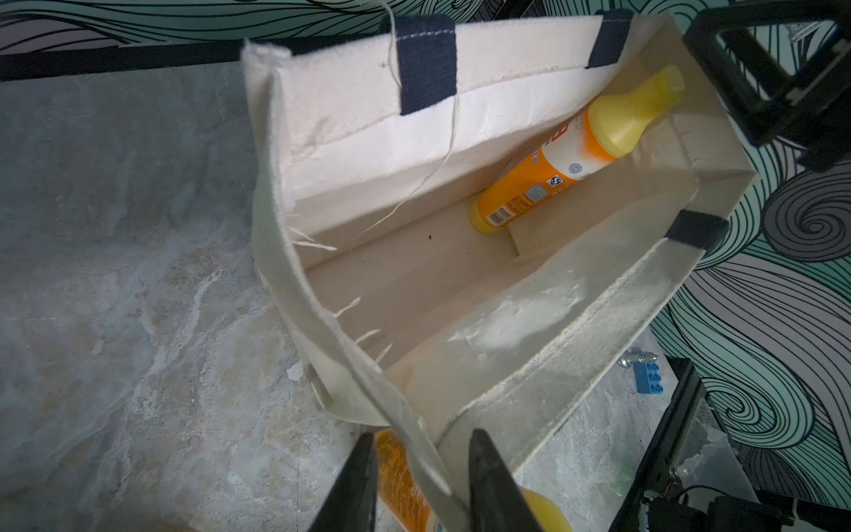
### Tell me how the hand must move, in its own frame, to be at the bottle at (598, 137). Measure in m. Roughly is fine. Reply in plain English.
From the current fingertip position, the bottle at (598, 137) is reached by moving 0.15 metres right, 0.07 metres up and 0.21 metres forward.

